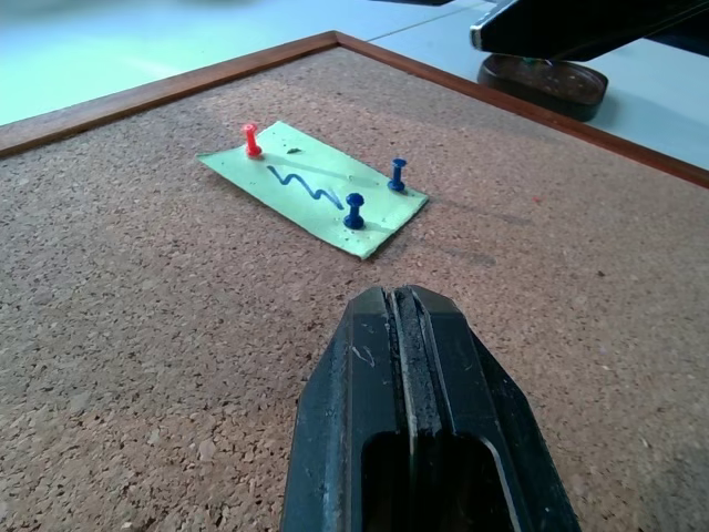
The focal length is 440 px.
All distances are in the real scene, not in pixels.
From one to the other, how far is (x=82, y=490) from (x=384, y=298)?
7.6 centimetres

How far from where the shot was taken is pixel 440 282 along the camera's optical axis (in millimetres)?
151

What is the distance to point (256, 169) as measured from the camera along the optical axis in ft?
0.596

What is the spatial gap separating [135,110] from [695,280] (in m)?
0.254

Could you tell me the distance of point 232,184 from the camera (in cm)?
17.3

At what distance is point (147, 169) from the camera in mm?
172

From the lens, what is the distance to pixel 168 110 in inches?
8.18

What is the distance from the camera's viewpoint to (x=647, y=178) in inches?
8.98

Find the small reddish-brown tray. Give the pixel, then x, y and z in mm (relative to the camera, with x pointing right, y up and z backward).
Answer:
(542, 84), at (133, 132, -309)

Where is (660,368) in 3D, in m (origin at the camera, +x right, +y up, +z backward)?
(0.097, -0.032, -0.137)

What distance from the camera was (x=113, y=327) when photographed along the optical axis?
0.119 metres

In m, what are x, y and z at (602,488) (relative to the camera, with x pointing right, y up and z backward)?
(0.061, -0.055, -0.107)

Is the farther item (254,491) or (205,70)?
(205,70)

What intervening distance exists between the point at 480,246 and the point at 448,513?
0.120 metres

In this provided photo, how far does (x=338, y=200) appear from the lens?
0.574 ft

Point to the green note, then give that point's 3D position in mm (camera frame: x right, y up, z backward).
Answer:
[315, 184], at (-17, 35, -180)

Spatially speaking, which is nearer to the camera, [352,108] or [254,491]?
[254,491]

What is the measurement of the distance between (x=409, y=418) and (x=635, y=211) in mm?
194

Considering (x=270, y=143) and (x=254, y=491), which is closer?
(x=254, y=491)
